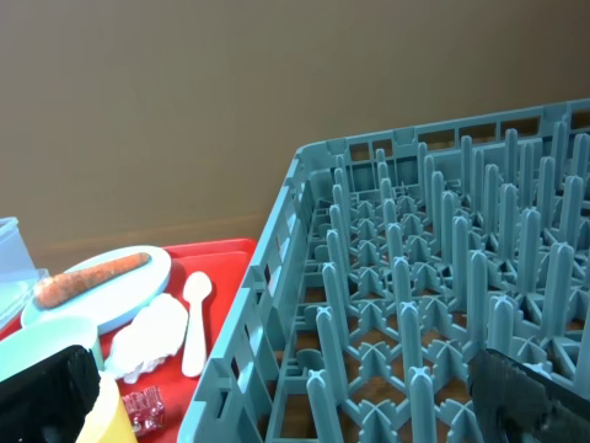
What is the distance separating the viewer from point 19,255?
54.6cm

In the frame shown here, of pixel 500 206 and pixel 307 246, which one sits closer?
pixel 500 206

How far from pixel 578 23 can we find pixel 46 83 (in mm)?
735

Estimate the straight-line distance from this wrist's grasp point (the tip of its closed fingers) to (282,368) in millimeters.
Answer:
238

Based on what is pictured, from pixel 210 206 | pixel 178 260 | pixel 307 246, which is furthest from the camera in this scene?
pixel 210 206

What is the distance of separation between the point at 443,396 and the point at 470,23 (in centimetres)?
45.0

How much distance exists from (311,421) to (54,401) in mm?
243

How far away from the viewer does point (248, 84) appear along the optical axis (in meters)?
0.565

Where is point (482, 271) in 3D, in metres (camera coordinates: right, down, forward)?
(0.131, 0.035, 0.284)

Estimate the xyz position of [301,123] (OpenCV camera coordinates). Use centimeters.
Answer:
(0.9, -14.3, 58.3)

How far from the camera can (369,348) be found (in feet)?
1.002

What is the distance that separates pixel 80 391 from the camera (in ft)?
0.286

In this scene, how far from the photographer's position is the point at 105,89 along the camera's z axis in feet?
1.930

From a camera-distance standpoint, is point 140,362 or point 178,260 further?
point 178,260

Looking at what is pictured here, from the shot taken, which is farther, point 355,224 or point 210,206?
point 210,206

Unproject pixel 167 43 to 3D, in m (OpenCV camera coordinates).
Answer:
(-0.179, -0.249, 0.550)

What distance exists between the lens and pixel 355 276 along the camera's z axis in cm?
41.8

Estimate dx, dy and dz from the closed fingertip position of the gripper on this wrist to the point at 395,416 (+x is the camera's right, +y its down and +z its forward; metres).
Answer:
(0.069, 0.093, 0.168)

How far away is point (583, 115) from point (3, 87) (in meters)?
0.837

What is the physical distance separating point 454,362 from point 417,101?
1.233ft

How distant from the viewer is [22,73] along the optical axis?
589mm

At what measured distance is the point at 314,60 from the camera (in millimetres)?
542

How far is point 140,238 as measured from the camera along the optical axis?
2.162 ft

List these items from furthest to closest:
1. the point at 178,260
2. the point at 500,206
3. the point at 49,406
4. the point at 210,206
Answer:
the point at 210,206
the point at 178,260
the point at 500,206
the point at 49,406

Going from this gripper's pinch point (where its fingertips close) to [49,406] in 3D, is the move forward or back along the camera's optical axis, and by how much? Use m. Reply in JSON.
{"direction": "back", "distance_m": 0.019}

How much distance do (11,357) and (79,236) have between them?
375mm

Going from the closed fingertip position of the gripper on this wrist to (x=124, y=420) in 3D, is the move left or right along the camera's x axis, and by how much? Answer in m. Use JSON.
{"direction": "left", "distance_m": 0.099}
